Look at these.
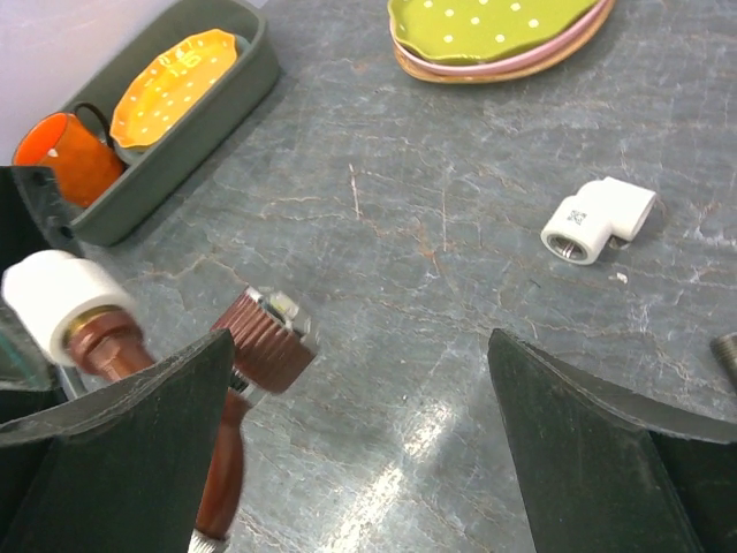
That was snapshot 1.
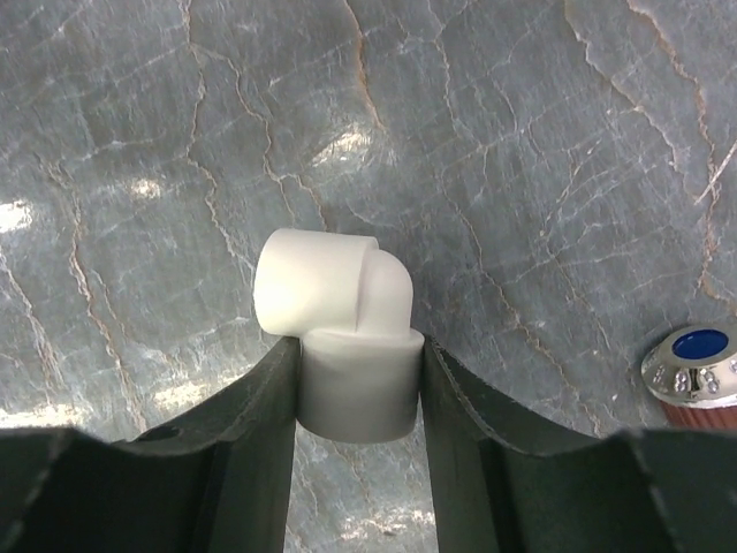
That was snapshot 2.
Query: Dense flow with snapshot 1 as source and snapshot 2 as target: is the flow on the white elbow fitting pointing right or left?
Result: Left
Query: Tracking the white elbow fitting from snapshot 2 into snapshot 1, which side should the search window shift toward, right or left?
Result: Right
